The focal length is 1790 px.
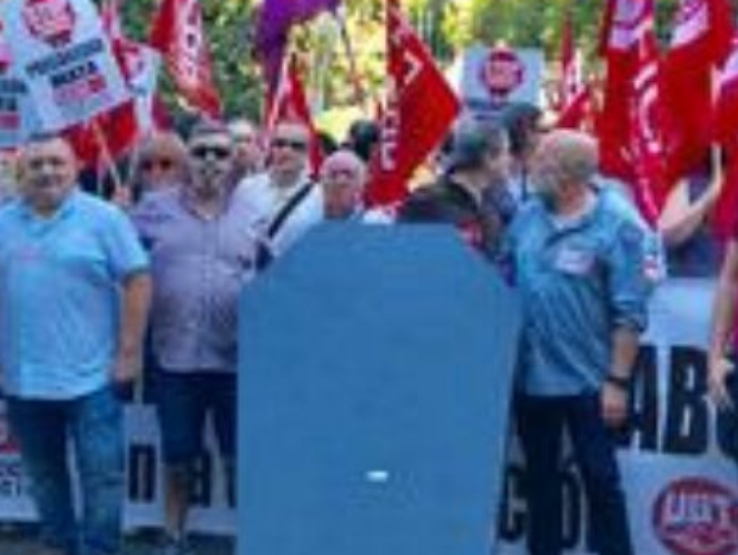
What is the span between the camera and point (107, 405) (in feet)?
21.8

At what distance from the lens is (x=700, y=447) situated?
21.8 feet

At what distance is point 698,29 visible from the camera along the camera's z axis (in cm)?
728

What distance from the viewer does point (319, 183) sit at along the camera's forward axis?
7.49 m

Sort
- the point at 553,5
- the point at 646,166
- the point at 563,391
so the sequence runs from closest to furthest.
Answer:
the point at 563,391 < the point at 646,166 < the point at 553,5

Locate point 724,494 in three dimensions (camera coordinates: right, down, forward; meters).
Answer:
(1.30, 0.79, 6.65)

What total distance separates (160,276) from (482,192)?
1.30m

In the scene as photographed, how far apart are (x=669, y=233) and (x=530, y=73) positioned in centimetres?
517

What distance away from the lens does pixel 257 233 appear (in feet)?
23.1

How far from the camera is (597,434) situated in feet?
20.7

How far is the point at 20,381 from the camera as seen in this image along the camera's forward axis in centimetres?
652

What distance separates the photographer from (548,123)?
11.5m

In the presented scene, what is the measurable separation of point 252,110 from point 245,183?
15644 millimetres

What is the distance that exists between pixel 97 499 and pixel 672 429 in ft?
7.03

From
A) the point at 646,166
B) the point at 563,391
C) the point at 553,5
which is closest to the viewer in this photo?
the point at 563,391

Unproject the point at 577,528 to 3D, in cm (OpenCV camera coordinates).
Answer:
(79, 95, 688)

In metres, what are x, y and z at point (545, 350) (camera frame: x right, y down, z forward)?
(0.61, 0.25, 6.24)

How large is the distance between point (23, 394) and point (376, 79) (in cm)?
2393

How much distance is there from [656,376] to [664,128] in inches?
48.2

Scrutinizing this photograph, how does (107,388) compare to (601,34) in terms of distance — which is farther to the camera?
(601,34)

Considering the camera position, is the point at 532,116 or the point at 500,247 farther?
the point at 532,116

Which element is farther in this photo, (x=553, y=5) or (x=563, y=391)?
(x=553, y=5)

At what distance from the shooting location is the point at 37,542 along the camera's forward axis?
24.5 feet
